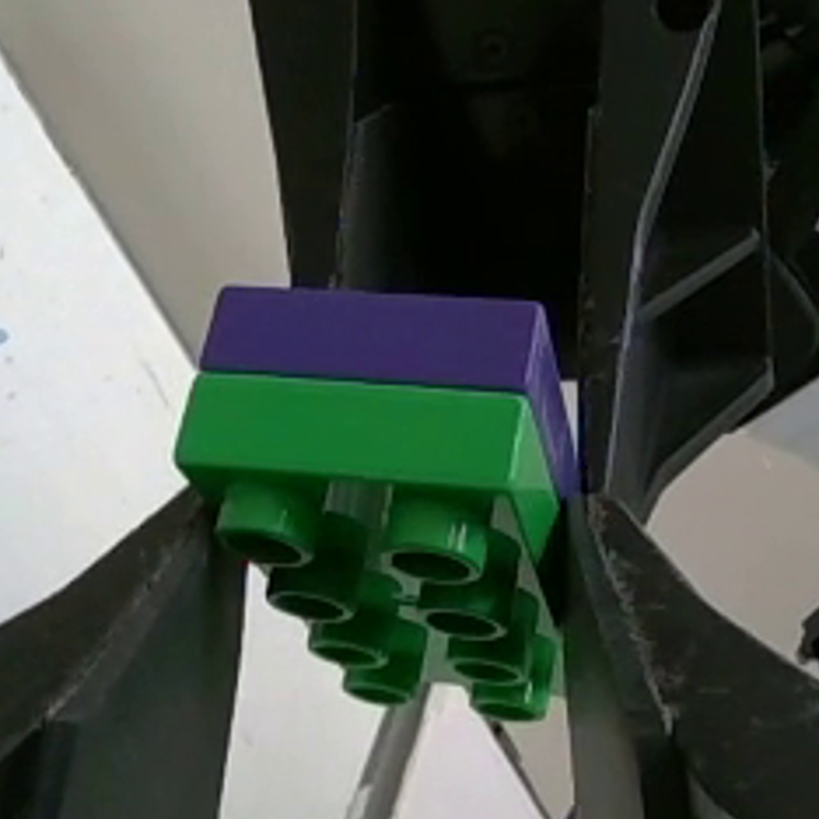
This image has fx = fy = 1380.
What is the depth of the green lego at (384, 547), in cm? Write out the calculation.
True size ≈ 3.0 cm
Edges: (222, 535), (540, 559)
Size in pixels = sqrt((540 - 222)^2 + (559 - 535)^2) = 319 px
Depth = focal length * true size / size in pixels = 1380 * 3.0 / 319 = 13.0 cm
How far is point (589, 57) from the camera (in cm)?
21.6
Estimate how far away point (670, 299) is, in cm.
19.0
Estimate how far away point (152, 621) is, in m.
0.106
